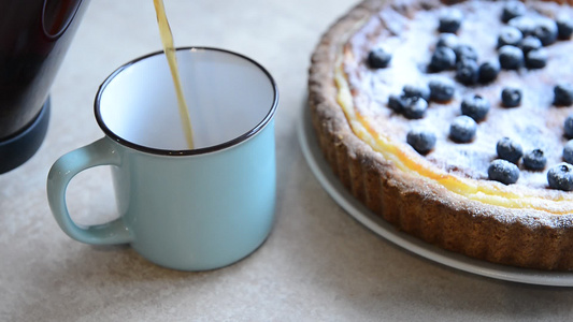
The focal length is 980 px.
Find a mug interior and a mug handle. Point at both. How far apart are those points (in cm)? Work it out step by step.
Mug interior: pixel (206, 97), depth: about 51.9 cm
Mug handle: pixel (60, 187), depth: about 45.3 cm
Difference in the image plane: about 7.7 cm
Depth difference = 51.9 - 45.3 = 6.6 cm
Straight-line distance = sqrt(difference in the image plane^2 + depth difference^2) = sqrt(7.7^2 + 6.6^2) = 10.1 cm
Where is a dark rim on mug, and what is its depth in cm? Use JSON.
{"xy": [184, 151], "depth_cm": 44.4}
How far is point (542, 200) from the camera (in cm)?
48.3
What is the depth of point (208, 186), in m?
0.460
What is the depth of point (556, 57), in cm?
60.0
